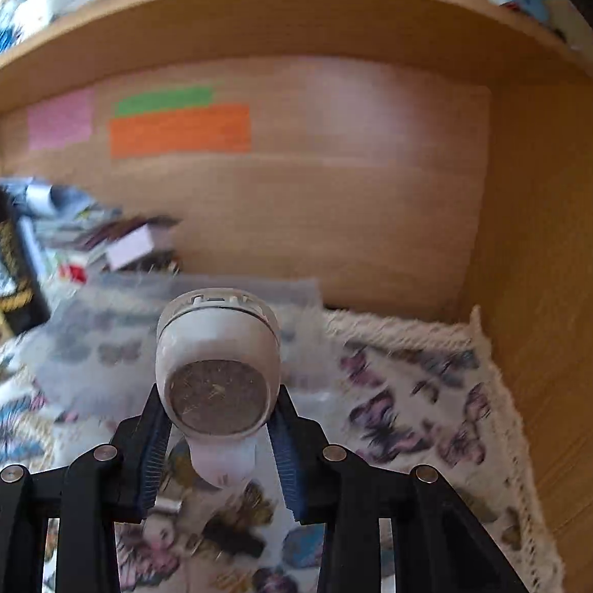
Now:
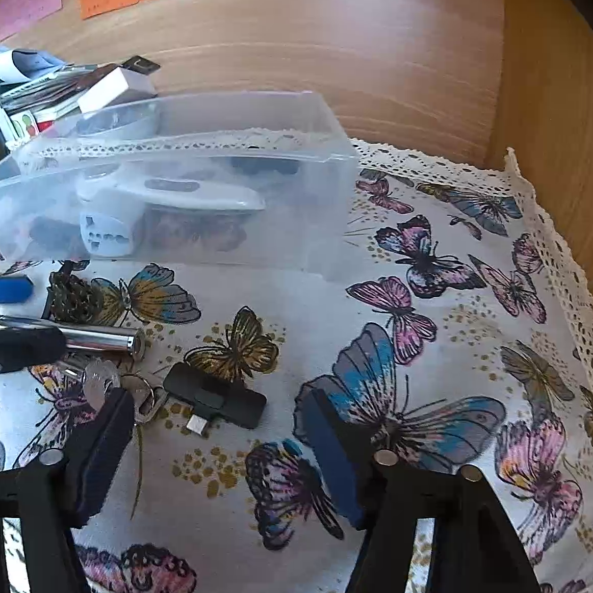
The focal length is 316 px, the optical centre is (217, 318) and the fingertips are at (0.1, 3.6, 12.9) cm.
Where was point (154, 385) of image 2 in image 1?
[194, 532]
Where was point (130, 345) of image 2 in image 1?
[178, 509]
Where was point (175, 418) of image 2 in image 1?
[209, 552]
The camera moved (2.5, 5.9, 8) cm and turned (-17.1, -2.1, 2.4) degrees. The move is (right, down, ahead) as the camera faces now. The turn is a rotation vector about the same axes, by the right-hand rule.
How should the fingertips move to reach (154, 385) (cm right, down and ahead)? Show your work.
In image 1: (194, 532)
Lens distortion: noticeable, but triangulation still works here
Corrected for the turn = (194, 532) rotated by (17.1, 2.1, -2.4) degrees = (214, 415)
Disparity in x = 214 - 154 = 60 px
Pixels from centre = 214 - 217 = -3 px
Depth = (focal length * move right - pixels from centre * move ahead) / disparity = (316 * 2.5 - (-3) * 8) / 60 = (790 - (-24)) / 60 = 814 / 60 = 13.6 cm
Right of the camera = (x - centre x) * depth / focal length = (154 - 217) * 13.6 / 316 = -2.7 cm
Down from the camera = (y - centre y) * depth / focal length = (385 - 318) * 13.6 / 316 = 2.9 cm
Offset = (right, down, depth) - fingertips = (-2.7, 2.9, 13.6) - (0.1, 3.6, 12.9) = (-2.8, -0.7, 0.7) cm
Between the fingers? maybe
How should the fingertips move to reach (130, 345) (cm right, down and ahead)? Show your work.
In image 1: (178, 509)
Lens distortion: noticeable, but triangulation still works here
Corrected for the turn = (178, 509) rotated by (17.1, 2.1, -2.4) degrees = (199, 398)
Disparity in x = 199 - 130 = 69 px
Pixels from centre = 199 - 217 = -18 px
Depth = (focal length * move right - pixels from centre * move ahead) / disparity = (316 * 2.5 - (-18) * 8) / 69 = (790 - (-144)) / 69 = 934 / 69 = 13.5 cm
Right of the camera = (x - centre x) * depth / focal length = (130 - 217) * 13.5 / 316 = -3.7 cm
Down from the camera = (y - centre y) * depth / focal length = (345 - 318) * 13.5 / 316 = 1.2 cm
Offset = (right, down, depth) - fingertips = (-3.7, 1.2, 13.5) - (0.1, 3.6, 12.9) = (-3.8, -2.4, 0.6) cm
Between the fingers? no
